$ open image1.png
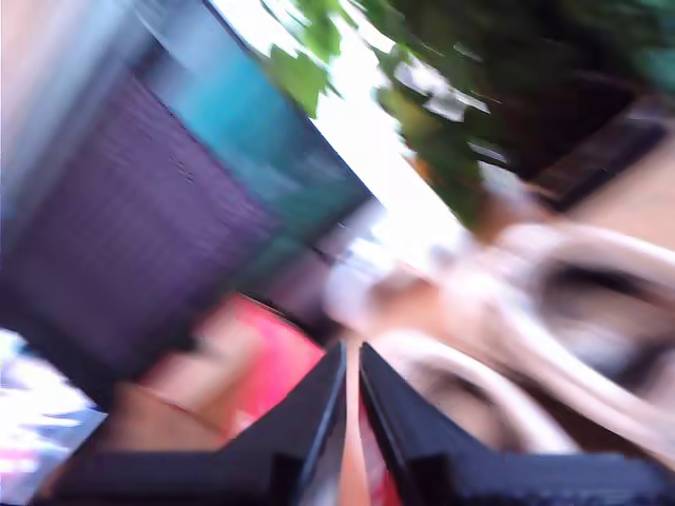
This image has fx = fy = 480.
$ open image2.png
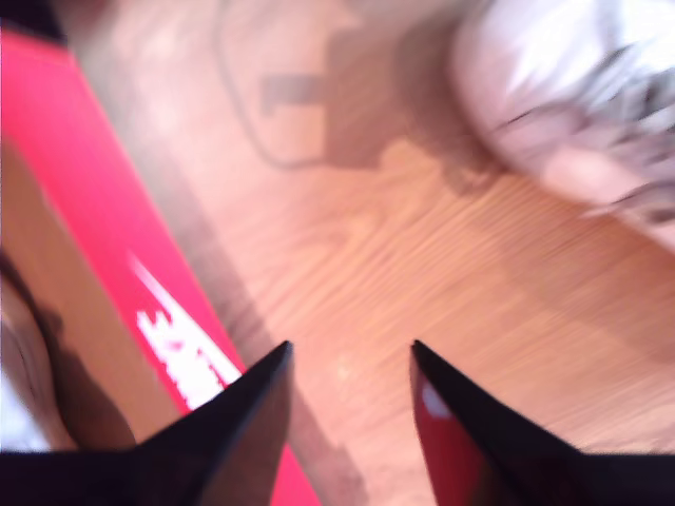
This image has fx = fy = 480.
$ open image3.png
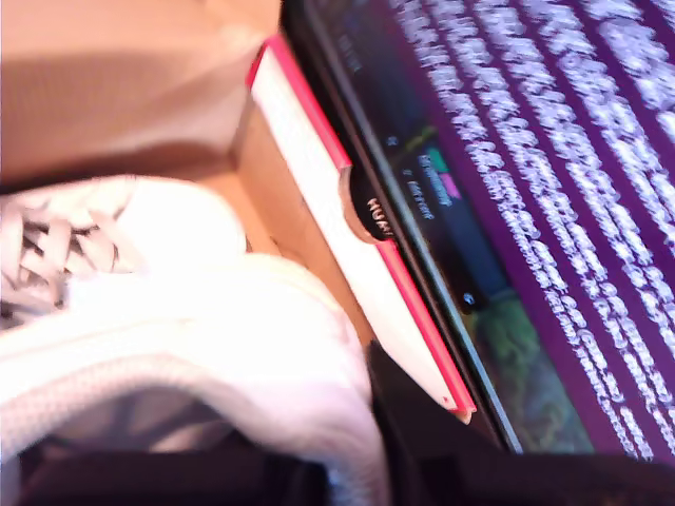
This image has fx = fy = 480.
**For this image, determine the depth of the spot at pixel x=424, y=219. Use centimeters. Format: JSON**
{"value_cm": 21.4}

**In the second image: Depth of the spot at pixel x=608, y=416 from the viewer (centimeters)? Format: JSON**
{"value_cm": 28.3}

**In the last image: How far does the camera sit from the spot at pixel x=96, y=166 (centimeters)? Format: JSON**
{"value_cm": 27.5}

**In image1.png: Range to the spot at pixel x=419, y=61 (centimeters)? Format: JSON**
{"value_cm": 39.6}

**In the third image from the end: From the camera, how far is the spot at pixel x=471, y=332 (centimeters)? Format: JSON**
{"value_cm": 38.8}

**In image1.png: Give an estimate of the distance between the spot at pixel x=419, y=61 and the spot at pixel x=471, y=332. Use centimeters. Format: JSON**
{"value_cm": 22.6}

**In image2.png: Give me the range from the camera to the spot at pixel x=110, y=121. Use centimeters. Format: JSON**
{"value_cm": 28.8}

